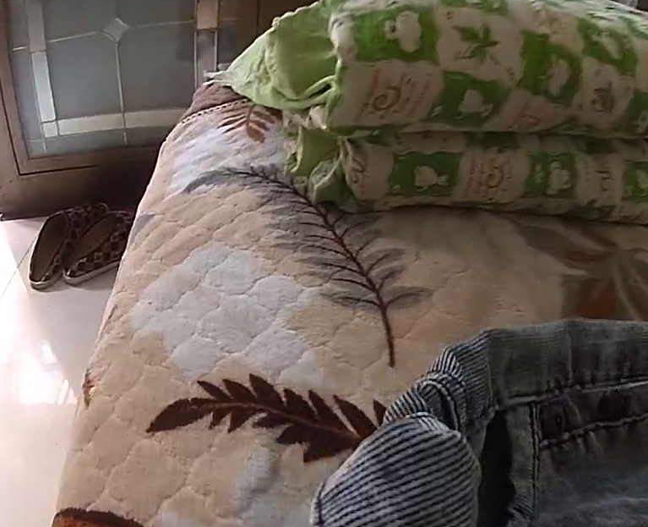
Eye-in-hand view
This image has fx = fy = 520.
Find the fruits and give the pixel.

can't see any fruits

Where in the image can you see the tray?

not in this picture

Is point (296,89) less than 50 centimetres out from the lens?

yes

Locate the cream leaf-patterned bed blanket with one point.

(250,319)

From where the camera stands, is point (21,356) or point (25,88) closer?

point (21,356)

